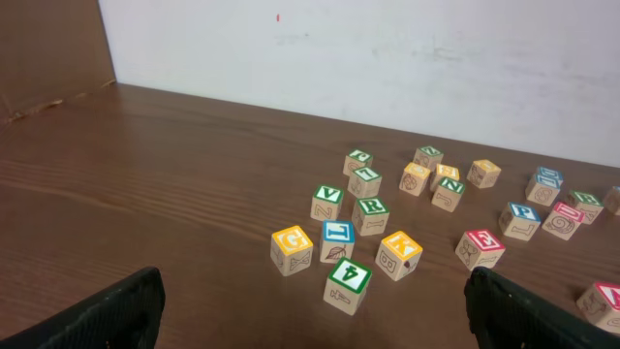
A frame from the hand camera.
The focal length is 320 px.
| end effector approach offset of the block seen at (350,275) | 0.13 m |
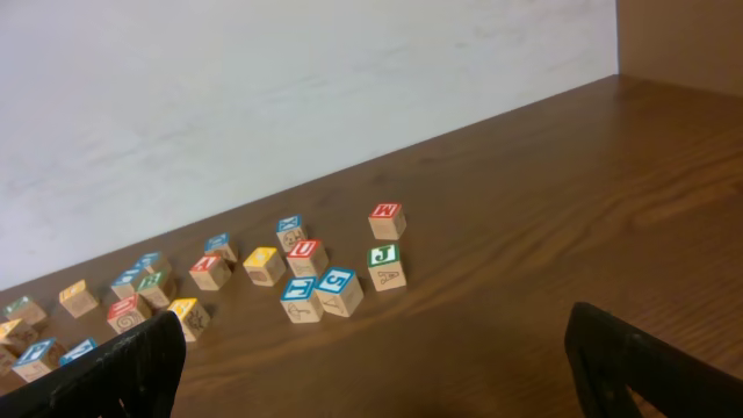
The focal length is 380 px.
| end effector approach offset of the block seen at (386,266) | 0.22 m |
